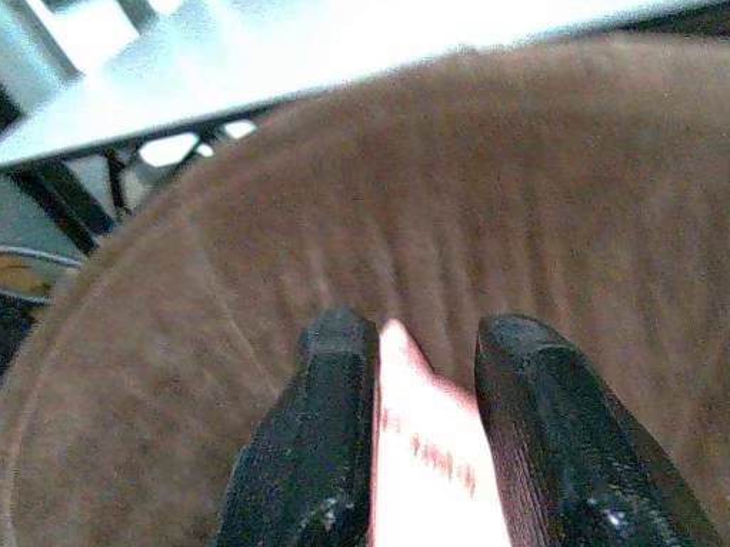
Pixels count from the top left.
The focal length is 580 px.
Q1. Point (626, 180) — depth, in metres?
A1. The depth is 0.349 metres.

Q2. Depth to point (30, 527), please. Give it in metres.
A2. Approximately 0.474 metres.

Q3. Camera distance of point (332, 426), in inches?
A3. Roughly 2.5 inches.

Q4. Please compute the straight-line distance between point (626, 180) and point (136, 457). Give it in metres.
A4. Straight line: 0.449 metres.

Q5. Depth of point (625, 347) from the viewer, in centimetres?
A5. Its depth is about 35.8 centimetres.

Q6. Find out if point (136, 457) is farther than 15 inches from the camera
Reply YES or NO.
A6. YES

